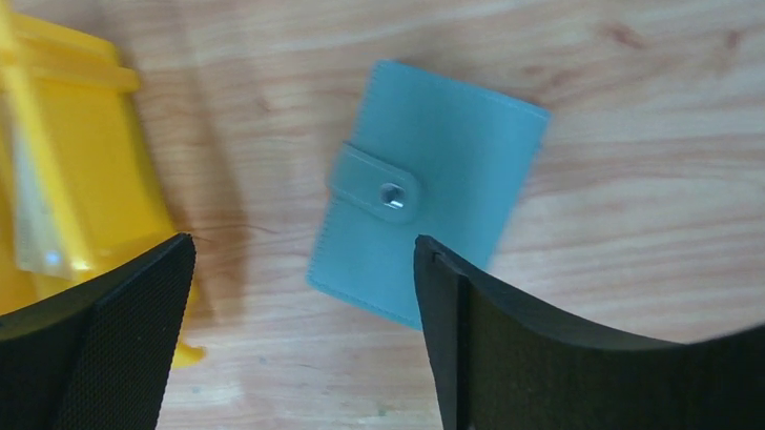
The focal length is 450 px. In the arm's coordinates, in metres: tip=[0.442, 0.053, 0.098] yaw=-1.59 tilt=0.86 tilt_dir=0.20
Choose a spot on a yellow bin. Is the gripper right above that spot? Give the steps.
Yellow bin: pixel (52, 84)
Going straight down, the gripper lands at: (337, 227)
Error right in the image ≈ -0.112 m
Error up in the image ≈ 0.060 m
Image right, in the arm's axes = (cos(yaw), sin(yaw)) = (cos(-1.59), sin(-1.59)) = (-0.019, -1.000)
Image up, in the arm's axes = (-sin(yaw), cos(yaw)) = (1.000, -0.019)
Move = error right × image right + error up × image up = -0.112 × (-0.019, -1.000) + 0.060 × (1.000, -0.019) = (0.062, 0.111) m
Target = tip + move = (0.442, 0.053) + (0.062, 0.111) = (0.504, 0.164) m
Distance to move = √(0.062² + 0.111²) = 0.127 m
Lined up (within 0.02 m)? 0.127 ≥ 0.02, so no
